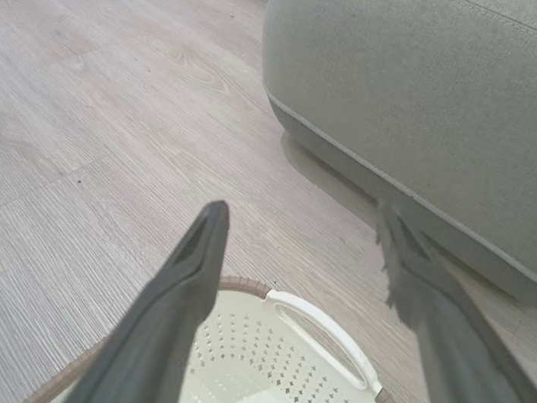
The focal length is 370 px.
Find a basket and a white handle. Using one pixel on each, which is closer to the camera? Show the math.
Basket: at (273, 396), depth ~ 40.0 cm
White handle: at (283, 301), depth ~ 31.9 cm
Depths: 31.9 < 40.0
Closer to the camera: white handle
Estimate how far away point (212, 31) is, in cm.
94.8
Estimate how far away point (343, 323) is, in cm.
48.2
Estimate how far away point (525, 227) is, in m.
0.404
